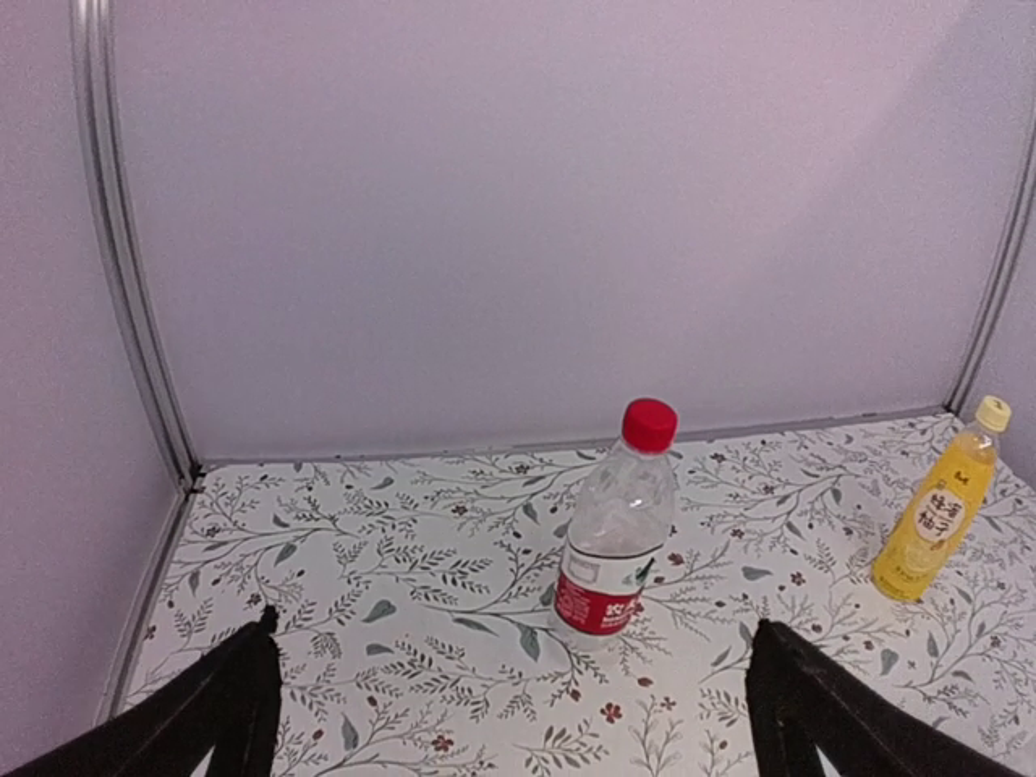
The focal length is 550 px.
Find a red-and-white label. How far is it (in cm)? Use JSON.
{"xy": [599, 586], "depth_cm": 35.7}
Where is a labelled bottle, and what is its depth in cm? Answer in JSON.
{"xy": [933, 525], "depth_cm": 38.3}
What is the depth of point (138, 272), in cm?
47.7
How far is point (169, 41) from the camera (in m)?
0.376
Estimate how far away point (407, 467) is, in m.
0.604
